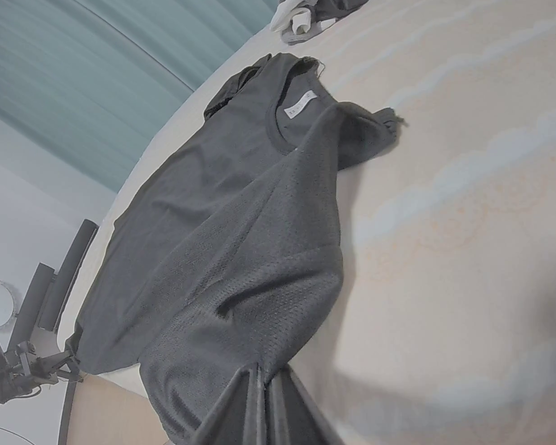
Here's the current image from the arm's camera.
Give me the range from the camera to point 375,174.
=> 11.6 cm
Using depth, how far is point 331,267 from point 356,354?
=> 3.7 cm
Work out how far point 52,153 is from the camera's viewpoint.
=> 180.1 cm
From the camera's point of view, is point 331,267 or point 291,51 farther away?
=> point 291,51
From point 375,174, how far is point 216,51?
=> 178.0 cm
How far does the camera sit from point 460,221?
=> 7.8 cm
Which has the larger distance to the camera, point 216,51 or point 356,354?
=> point 216,51
